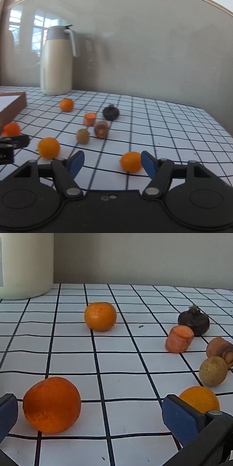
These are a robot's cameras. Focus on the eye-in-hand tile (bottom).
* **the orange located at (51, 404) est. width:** 3.9 cm
